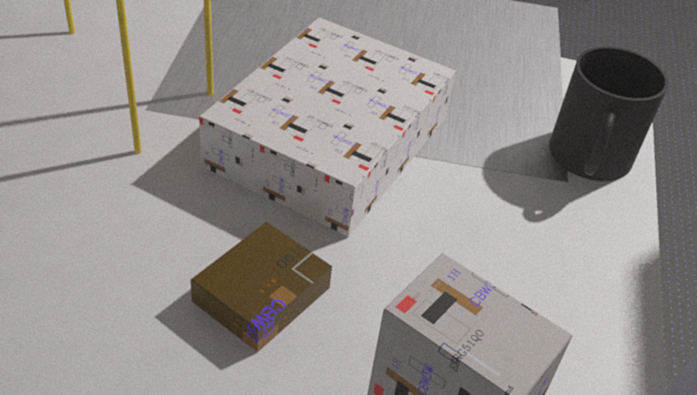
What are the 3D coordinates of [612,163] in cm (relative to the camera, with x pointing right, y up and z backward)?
(26.0, 3.4, -79.7)

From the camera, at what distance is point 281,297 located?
2.079 feet

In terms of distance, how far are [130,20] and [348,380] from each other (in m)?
0.540

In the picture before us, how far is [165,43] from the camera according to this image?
920mm

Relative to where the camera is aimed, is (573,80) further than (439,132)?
No

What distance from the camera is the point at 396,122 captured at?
0.752 metres

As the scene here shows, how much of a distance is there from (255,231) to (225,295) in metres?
0.072

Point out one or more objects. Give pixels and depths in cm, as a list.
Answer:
- mug (606,113): 74.9 cm

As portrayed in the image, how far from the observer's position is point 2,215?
2.327 feet

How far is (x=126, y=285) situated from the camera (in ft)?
2.184

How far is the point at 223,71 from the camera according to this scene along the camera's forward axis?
2.919 feet

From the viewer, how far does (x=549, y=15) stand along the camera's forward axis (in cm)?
104.0

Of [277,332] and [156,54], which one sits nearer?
[277,332]

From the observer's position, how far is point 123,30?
686mm

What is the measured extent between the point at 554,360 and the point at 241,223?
0.347 meters

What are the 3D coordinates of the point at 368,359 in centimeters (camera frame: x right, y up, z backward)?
(1.6, -12.7, -63.5)

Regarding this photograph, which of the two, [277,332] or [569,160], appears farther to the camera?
[569,160]

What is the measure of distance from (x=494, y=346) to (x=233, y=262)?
0.856ft
